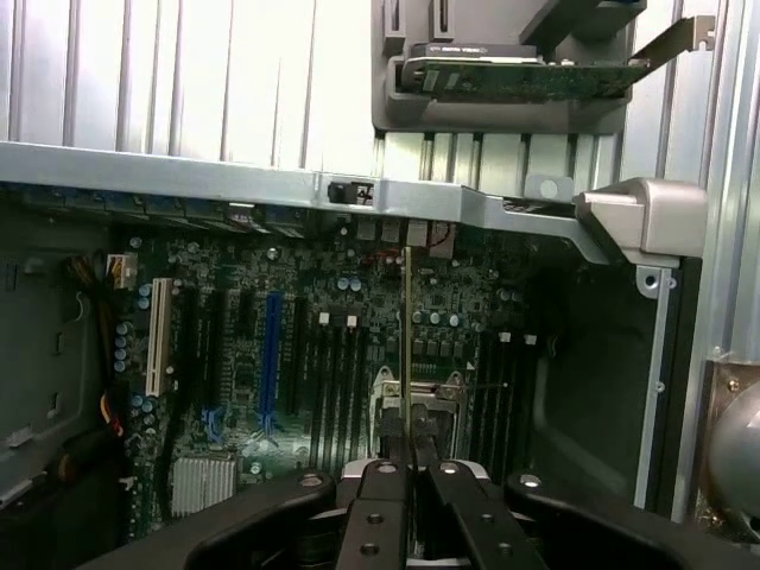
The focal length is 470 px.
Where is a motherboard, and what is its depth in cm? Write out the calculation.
Location: (257, 349)
Edges: (123, 383), (525, 367)
Span in the image = √((525 − 123)² + (383 − 367)²) = 402 px
Real span ≈ 30.7 cm
Distance from the camera = focal length × real span / span in the image = 470 × 30.7 / 402 = 35.9 cm
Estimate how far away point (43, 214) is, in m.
0.26
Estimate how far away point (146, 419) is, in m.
0.35
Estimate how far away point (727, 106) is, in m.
0.40
